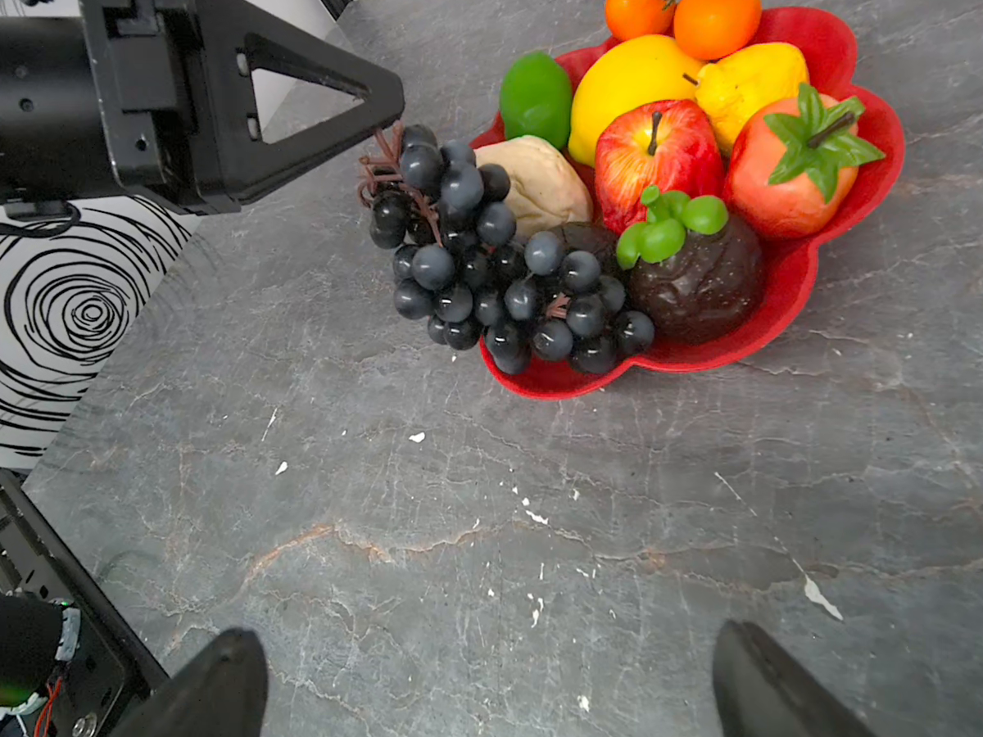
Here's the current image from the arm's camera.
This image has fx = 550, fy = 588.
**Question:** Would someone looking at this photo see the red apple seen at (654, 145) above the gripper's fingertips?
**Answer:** yes

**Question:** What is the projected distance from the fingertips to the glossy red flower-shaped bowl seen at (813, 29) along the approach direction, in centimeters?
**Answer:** 25.9 centimeters

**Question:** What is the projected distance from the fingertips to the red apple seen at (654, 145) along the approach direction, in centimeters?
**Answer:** 22.3 centimeters

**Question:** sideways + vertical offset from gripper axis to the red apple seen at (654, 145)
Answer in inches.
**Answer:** 3.4 inches to the right, then 1.7 inches up

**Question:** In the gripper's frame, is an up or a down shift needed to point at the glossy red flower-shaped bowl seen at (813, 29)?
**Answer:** up

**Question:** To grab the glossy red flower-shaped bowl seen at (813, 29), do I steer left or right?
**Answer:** right

